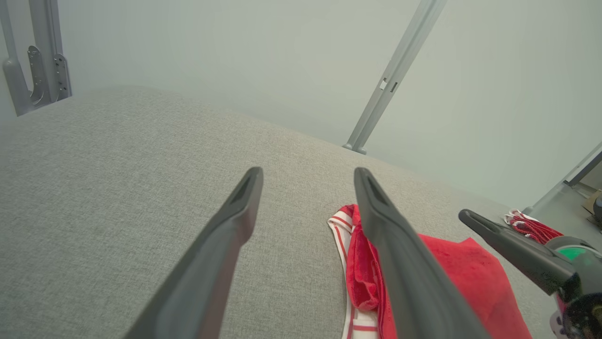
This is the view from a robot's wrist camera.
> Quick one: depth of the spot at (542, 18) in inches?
approx. 23.8in
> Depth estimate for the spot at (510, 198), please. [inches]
approx. 39.5in
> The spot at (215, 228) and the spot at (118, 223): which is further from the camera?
the spot at (118, 223)
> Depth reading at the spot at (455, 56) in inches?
approx. 26.5in
